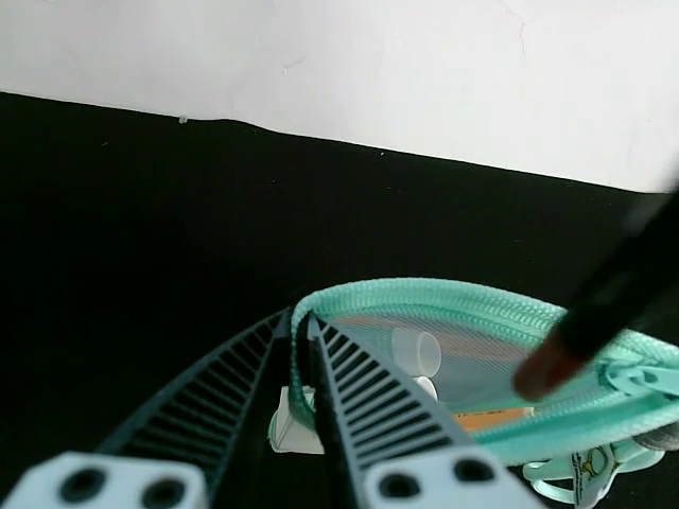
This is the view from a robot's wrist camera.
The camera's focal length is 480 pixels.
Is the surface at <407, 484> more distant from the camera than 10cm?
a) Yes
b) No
b
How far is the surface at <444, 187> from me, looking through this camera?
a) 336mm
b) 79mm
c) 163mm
a
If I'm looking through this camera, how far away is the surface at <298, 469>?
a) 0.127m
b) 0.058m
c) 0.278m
c
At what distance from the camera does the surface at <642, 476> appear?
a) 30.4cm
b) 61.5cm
a
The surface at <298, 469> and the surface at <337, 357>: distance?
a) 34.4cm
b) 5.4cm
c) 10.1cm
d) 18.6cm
d
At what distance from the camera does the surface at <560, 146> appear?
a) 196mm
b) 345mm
b
